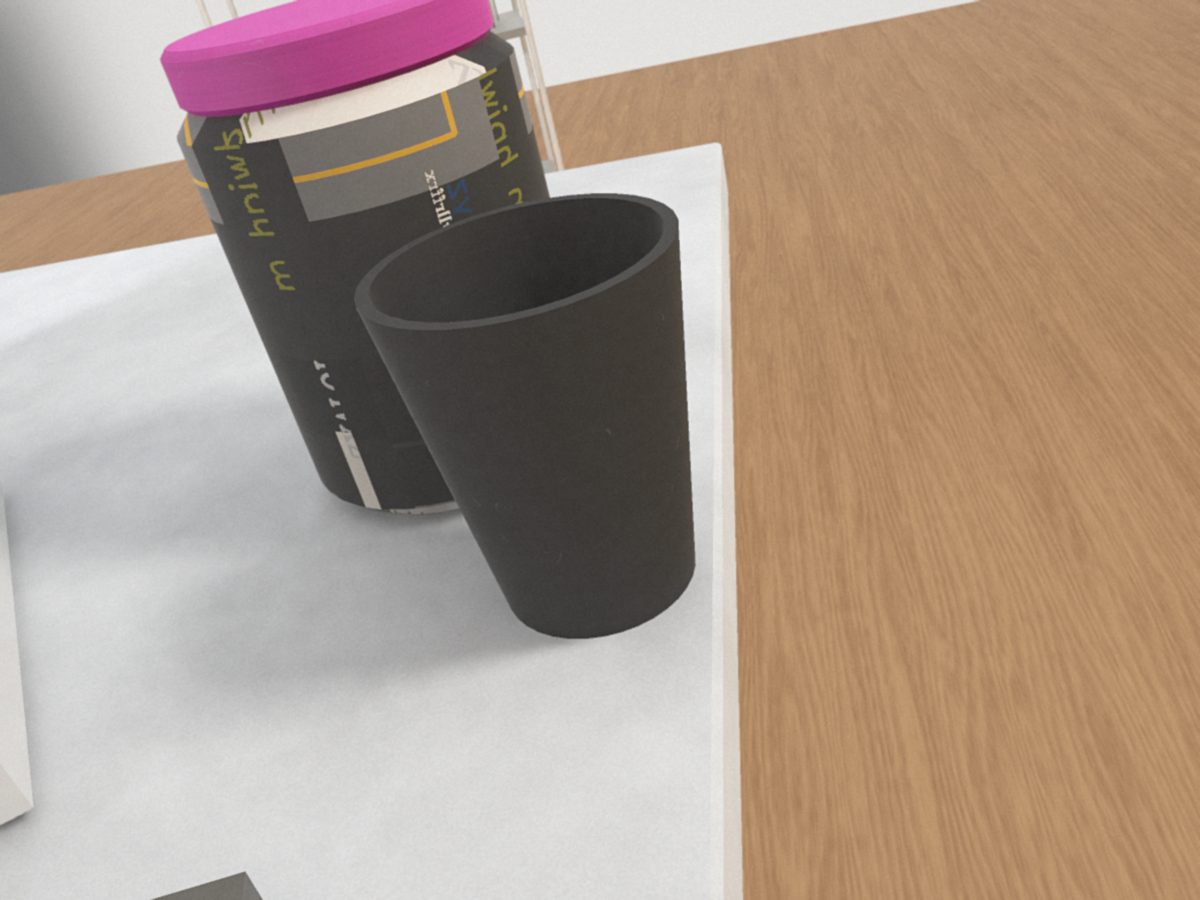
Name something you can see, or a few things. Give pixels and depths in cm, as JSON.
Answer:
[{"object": "jar", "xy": [344, 186], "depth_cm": 23.1}]

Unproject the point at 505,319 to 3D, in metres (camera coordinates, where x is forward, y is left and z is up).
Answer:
(0.177, 0.016, 0.023)

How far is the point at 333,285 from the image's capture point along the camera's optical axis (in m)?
0.24

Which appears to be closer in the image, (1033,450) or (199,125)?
(199,125)

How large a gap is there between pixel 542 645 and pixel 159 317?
339 millimetres

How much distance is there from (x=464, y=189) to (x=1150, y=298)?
187.8 centimetres

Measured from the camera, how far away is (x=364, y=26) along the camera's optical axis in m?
0.22

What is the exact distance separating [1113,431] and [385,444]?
1.48 m

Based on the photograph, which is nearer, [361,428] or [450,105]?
[450,105]

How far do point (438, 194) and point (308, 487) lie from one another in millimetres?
115

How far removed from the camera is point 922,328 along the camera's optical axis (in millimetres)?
1893

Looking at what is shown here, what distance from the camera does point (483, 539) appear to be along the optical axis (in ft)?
0.72

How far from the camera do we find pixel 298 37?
8.59 inches

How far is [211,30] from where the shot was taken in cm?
25.9

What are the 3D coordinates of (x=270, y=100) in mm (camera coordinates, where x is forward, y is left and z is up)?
(225, 73, 77)

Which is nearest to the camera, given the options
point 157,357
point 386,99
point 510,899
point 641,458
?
point 510,899

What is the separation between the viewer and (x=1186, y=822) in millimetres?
964

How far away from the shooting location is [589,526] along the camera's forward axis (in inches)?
8.13
